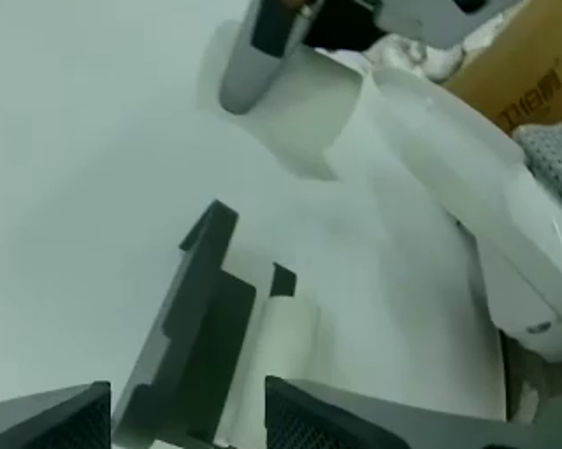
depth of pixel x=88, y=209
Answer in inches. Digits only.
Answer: 8.1
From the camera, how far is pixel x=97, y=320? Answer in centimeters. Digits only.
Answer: 16.9
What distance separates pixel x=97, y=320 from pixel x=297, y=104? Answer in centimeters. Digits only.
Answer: 22.5
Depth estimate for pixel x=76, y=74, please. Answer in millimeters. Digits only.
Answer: 279
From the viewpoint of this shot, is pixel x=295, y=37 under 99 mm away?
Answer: no
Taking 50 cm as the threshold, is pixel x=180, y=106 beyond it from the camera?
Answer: no
